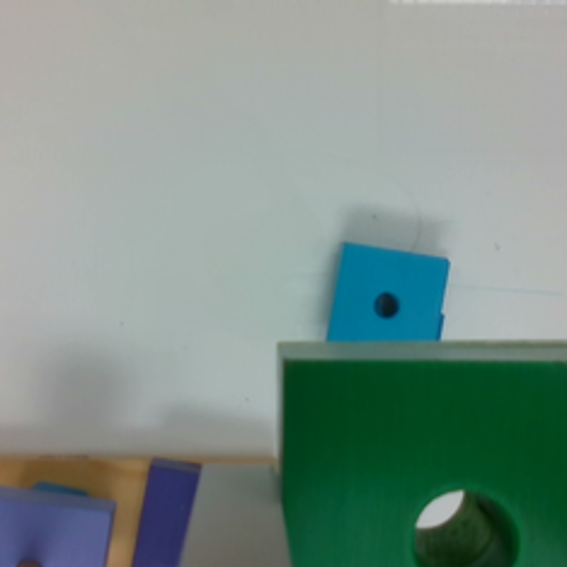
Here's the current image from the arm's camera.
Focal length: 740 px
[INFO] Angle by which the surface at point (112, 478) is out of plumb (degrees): 88
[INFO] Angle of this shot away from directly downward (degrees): 4
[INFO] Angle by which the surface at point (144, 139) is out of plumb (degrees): 90
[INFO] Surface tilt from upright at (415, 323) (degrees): 88
